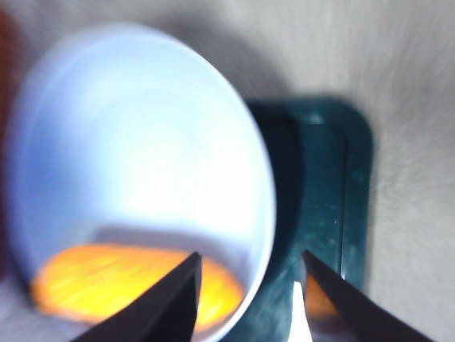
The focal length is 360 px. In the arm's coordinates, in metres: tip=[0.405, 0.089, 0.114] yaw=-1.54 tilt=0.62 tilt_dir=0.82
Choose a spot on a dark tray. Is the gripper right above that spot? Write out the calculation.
Dark tray: pixel (318, 139)
Spot straight below the gripper: (318, 238)
Gap right in the image ≈ 0.002 m
Gap up in the image ≈ 0.054 m
Image right, in the arm's axes = (cos(yaw), sin(yaw)) = (cos(-1.54), sin(-1.54)) = (0.031, -1.000)
Image up, in the arm's axes = (-sin(yaw), cos(yaw)) = (1.000, 0.031)
Move = gap right × image right + gap up × image up = 0.002 × (0.031, -1.000) + 0.054 × (1.000, 0.031) = (0.054, 0.000) m
New position = tip + move = (0.405, 0.089) + (0.054, 0.000) = (0.459, 0.089) m
Distance to move = √(0.054² + 0.000²) = 0.054 m
Lined up (within 0.02 m)? 0.054 ≥ 0.02, so no
